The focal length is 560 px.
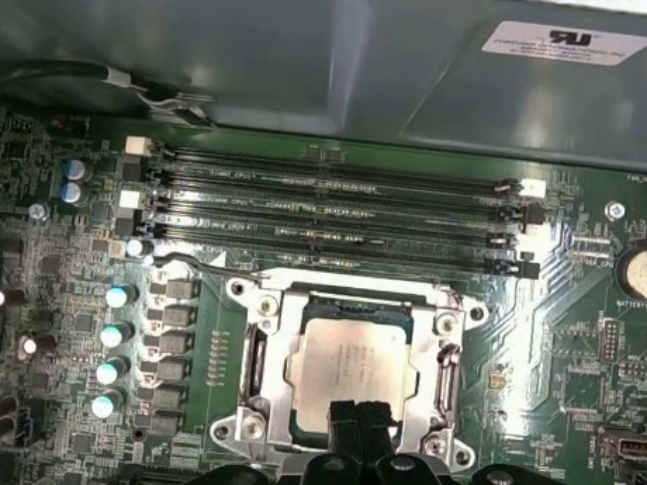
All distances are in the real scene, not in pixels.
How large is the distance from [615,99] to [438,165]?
83 millimetres

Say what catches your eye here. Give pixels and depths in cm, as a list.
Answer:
- silvery-tan cpu (355, 361): 21.3 cm

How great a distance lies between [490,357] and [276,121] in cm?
12.5

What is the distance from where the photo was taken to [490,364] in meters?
0.222

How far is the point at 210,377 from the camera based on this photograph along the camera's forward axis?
220 mm

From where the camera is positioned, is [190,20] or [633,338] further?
[633,338]

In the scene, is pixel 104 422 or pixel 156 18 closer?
pixel 156 18

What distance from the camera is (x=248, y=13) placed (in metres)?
0.120

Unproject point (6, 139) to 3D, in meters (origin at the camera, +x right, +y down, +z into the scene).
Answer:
(-0.127, -0.041, 0.220)

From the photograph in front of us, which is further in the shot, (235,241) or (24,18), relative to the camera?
(235,241)

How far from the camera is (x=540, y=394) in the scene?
8.74 inches

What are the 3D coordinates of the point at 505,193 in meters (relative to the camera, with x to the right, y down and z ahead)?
(0.070, -0.019, 0.215)

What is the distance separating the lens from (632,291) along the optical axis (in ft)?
0.717

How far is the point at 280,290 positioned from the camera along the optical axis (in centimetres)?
21.7

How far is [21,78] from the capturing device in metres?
0.161

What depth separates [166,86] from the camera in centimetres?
18.9

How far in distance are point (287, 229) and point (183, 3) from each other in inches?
4.44

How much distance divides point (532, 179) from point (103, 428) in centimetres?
19.5
